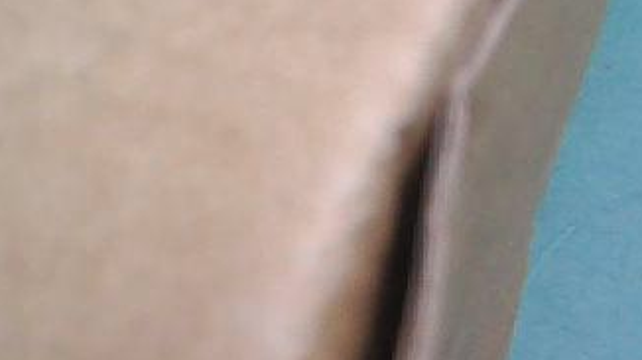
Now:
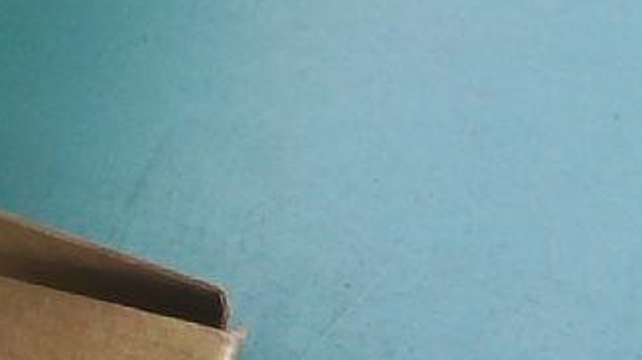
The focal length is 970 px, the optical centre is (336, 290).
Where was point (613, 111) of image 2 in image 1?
out of view
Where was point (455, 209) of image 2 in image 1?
out of view
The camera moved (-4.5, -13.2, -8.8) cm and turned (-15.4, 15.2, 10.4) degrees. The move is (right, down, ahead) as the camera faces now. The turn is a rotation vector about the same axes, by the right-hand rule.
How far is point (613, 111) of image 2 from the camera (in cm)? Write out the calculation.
Match in image 1: out of view, so can't triangulate
Depth ≈ 35.5 cm
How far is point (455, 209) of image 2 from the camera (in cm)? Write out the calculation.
Match in image 1: out of view, so can't triangulate
Depth ≈ 34.3 cm
